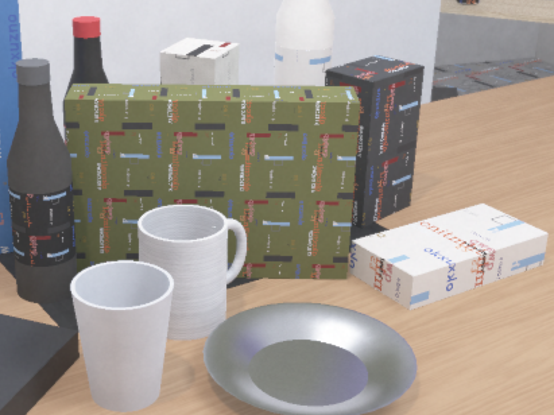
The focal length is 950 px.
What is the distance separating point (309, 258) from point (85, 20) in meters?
0.344

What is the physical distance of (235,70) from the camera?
1.066m

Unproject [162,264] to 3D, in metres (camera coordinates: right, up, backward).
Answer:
(-0.100, -0.050, -0.829)

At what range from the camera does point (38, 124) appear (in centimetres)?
84.8

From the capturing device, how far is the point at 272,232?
0.951 m

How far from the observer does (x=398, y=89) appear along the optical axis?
106.3 centimetres

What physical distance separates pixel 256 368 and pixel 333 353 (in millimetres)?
73

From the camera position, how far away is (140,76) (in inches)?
62.81

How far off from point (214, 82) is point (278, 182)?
6.07 inches

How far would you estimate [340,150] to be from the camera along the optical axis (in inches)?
36.22

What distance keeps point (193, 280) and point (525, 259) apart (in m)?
0.369

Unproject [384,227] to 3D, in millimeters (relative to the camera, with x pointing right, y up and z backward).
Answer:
(122, -22, -1100)

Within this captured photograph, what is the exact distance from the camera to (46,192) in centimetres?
86.1

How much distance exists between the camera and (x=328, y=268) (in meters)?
0.971

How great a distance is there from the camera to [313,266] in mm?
969

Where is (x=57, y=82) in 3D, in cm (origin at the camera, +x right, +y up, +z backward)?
(-35.2, 20.0, -150.5)
